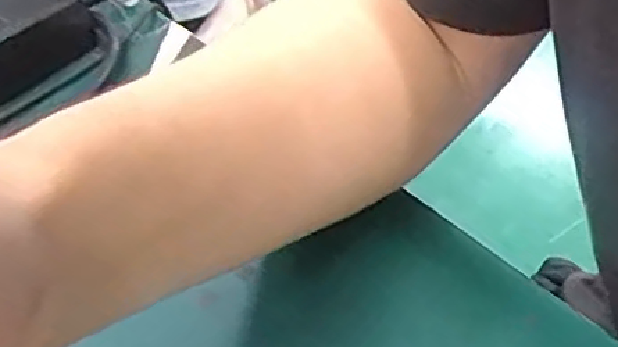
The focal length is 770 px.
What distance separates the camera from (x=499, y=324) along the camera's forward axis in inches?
10.82

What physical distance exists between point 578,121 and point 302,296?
137 mm

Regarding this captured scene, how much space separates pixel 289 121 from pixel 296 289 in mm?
72

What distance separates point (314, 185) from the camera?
26.6 cm

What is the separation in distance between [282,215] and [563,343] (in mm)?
108

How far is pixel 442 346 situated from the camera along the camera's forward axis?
27.2 centimetres

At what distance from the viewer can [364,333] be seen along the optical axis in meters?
0.280

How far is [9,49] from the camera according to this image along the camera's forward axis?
0.416 m

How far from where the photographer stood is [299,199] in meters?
0.263

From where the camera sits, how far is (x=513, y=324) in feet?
0.897

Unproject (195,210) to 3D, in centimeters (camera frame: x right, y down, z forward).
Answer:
(-3.1, 1.1, 22.5)

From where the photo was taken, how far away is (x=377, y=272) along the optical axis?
29.6 cm

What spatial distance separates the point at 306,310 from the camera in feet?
0.946

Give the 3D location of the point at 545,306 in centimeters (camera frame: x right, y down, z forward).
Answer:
(8.7, 4.9, 27.6)

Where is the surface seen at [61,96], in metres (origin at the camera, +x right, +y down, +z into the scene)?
(-0.126, -0.039, 0.436)
